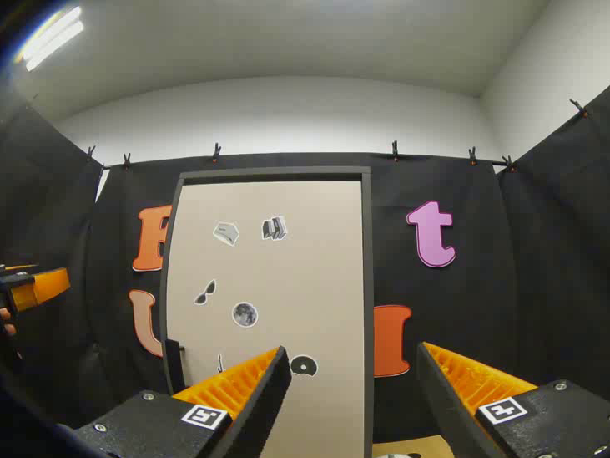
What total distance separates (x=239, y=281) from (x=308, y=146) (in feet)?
4.024

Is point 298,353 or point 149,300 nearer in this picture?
point 298,353

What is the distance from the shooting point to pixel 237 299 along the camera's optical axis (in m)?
0.402

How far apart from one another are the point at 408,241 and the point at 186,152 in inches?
55.52

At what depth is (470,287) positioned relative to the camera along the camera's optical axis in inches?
23.61

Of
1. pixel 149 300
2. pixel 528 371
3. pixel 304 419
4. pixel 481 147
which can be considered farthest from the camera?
pixel 481 147

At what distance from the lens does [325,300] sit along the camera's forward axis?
37.9 centimetres

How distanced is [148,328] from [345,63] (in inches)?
79.54

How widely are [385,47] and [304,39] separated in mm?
535

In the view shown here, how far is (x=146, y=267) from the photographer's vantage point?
31.51 inches

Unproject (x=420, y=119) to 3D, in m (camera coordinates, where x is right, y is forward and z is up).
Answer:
(0.708, 1.451, 0.789)

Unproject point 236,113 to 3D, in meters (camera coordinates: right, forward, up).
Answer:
(-0.476, 1.582, 0.848)

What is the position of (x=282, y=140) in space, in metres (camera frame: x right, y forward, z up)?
(-0.145, 1.496, 0.581)

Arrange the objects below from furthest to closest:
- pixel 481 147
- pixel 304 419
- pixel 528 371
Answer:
1. pixel 481 147
2. pixel 528 371
3. pixel 304 419

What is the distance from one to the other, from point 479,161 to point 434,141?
0.765m

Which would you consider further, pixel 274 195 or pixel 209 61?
pixel 209 61

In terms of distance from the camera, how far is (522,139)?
1.005 m

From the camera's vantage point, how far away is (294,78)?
1.710 meters

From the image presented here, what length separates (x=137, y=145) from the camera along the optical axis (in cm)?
144.3

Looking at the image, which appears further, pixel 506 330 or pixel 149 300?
pixel 149 300

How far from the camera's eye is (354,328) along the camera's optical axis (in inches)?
14.13

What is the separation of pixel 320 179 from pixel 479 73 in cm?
180.0

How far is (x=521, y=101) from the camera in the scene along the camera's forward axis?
3.166ft
